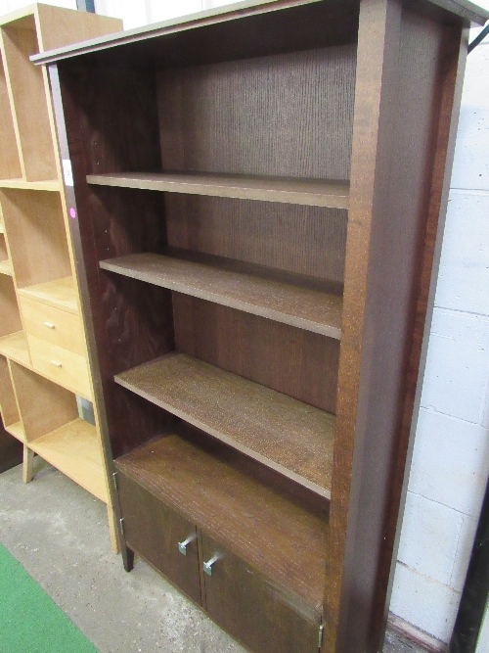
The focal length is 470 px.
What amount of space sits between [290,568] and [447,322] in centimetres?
74

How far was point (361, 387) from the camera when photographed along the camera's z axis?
2.89 ft

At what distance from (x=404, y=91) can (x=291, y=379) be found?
83 cm

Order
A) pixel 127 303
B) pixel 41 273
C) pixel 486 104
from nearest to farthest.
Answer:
pixel 486 104
pixel 127 303
pixel 41 273

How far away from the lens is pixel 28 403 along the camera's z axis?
2.18 metres

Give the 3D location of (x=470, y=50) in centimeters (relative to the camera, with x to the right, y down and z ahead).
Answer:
(45, -55, 94)

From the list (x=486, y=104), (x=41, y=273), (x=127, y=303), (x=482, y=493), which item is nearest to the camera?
(x=486, y=104)

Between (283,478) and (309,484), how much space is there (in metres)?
0.50

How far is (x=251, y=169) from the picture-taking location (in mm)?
1294

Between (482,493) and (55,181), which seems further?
(55,181)

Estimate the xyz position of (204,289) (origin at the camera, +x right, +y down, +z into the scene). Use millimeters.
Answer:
(-96, -90, 1132)

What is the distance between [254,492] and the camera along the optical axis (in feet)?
4.77

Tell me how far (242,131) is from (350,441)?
865 mm

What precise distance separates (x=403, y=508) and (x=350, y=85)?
110 centimetres

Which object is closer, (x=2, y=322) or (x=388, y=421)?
(x=388, y=421)

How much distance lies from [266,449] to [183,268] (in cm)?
54

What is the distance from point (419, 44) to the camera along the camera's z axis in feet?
2.64

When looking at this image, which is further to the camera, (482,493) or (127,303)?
(127,303)

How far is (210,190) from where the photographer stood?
3.24 feet

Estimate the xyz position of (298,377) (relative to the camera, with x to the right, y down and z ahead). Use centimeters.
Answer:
(16, 15, 138)

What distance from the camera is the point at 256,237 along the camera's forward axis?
1.34 meters

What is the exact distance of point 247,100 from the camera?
4.07 feet

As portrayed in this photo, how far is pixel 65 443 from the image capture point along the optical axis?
7.25 feet
